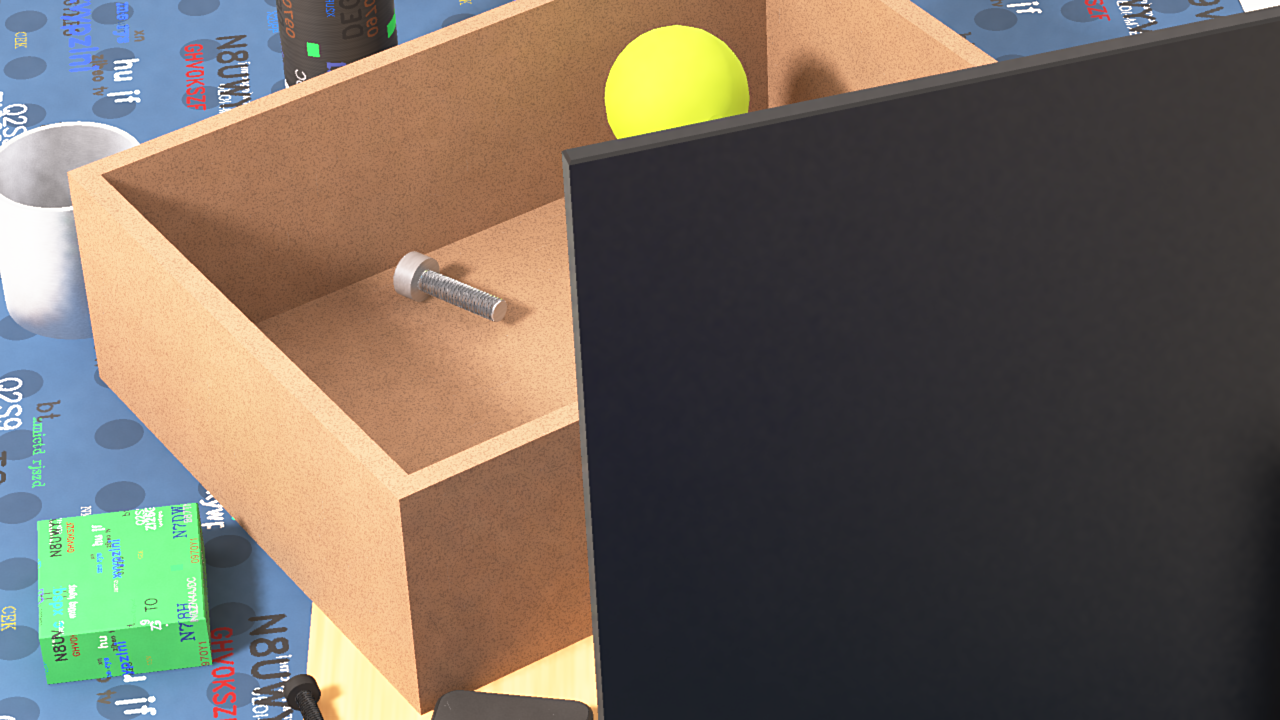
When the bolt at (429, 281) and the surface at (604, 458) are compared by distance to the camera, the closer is the surface at (604, 458).
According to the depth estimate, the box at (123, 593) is 5 ft from the camera.
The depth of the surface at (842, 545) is 4 ft.
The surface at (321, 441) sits 5 ft from the camera.
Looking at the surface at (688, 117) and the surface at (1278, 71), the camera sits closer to the surface at (1278, 71).
